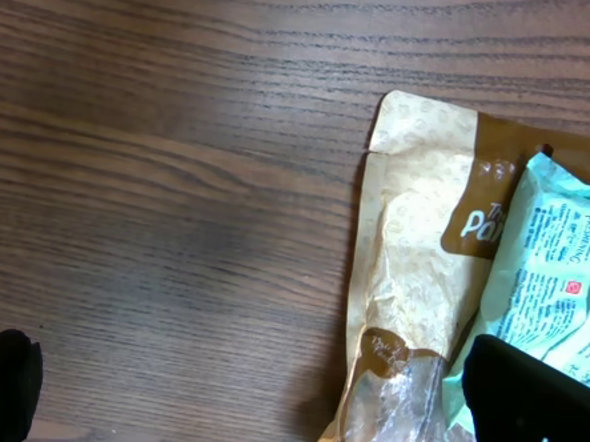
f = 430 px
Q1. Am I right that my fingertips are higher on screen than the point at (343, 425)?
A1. Yes.

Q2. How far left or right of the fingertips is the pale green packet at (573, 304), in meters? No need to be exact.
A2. Right 0.14 meters.

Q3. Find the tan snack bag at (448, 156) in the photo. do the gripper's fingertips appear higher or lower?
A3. Lower.

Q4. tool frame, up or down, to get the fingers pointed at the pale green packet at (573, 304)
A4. Down.

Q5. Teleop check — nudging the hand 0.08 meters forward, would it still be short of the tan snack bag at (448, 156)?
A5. Yes.

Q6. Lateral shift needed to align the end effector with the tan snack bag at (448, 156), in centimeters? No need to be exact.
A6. Right 9 centimeters.

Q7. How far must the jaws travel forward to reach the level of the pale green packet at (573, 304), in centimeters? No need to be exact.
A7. 7 centimeters.

